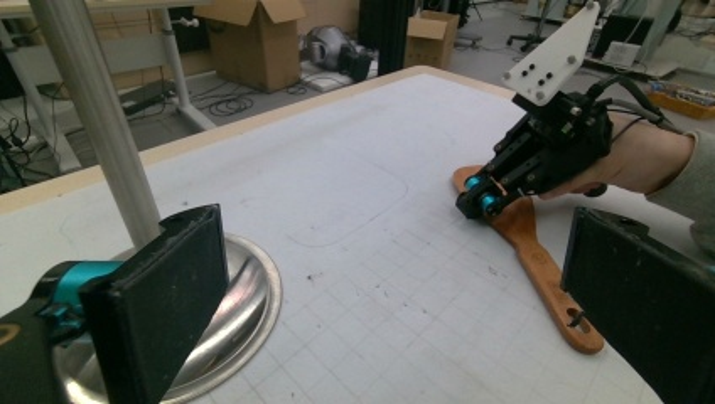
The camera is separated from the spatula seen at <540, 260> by 30 cm.
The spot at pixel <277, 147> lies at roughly 44 cm from the camera.
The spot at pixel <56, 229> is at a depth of 31 cm.
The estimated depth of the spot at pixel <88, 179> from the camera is 37 cm.
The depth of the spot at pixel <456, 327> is 25 cm.
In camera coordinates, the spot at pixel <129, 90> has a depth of 203 cm.
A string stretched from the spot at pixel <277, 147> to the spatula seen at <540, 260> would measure 31 cm.
